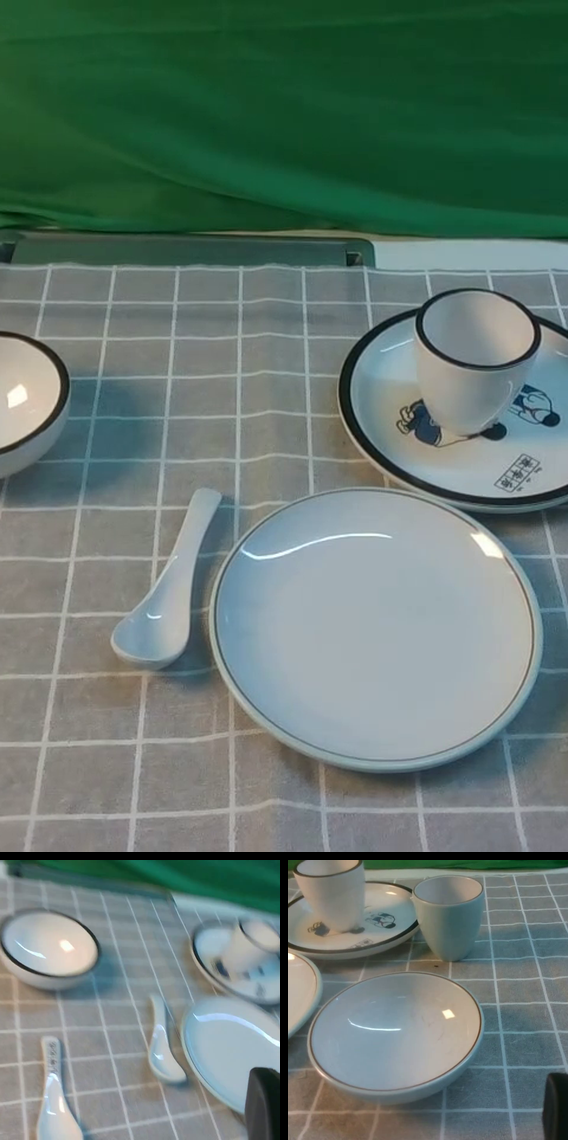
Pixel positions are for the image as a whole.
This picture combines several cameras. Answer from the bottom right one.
How far from the camera would you say the bowl seen at (393, 1031) is?
[a] 18.8 cm
[b] 30.6 cm
[c] 11.5 cm
[d] 49.8 cm
[b] 30.6 cm
would the bowl seen at (393, 1031) be more than 7 cm across
[a] Yes
[b] No
[a] Yes
